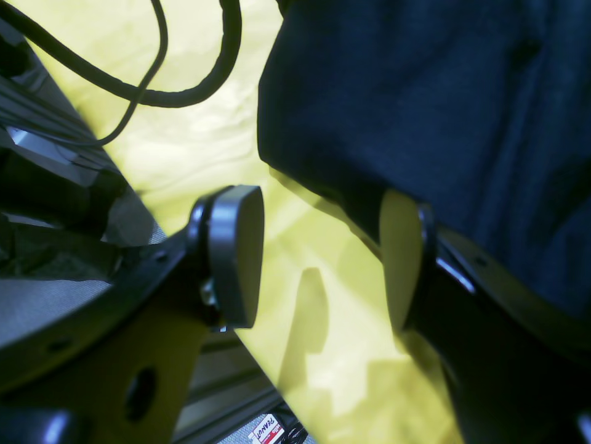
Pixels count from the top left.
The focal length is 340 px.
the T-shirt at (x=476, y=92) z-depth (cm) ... 17.5
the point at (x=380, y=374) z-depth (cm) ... 18.5
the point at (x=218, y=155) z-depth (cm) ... 24.1
